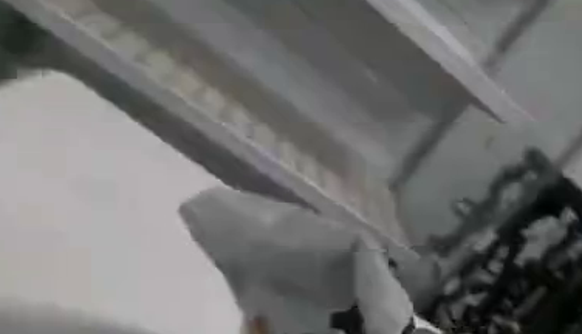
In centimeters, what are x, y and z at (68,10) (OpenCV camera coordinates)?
(-37.9, -26.9, 93.5)

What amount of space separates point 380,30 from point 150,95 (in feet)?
1.982

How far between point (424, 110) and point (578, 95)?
24.22 inches

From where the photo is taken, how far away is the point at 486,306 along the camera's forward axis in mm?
1141

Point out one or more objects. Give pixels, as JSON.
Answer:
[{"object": "grey fabric", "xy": [294, 254]}]

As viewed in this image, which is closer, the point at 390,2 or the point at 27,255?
the point at 27,255

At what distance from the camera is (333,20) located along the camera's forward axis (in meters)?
1.251

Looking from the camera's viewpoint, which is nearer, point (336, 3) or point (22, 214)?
point (22, 214)

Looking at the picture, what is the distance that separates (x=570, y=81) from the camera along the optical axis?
5.043 ft

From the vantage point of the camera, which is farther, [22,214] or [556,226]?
[556,226]

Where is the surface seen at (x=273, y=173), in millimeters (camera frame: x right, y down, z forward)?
(-31, 15, 1000)

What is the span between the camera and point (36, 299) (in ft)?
1.114

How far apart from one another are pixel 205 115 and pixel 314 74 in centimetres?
42.9

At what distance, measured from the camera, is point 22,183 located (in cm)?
41.8

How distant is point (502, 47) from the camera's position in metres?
1.320

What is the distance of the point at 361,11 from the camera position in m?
1.243

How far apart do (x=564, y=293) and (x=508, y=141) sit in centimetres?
43.6

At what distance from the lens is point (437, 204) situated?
4.550ft
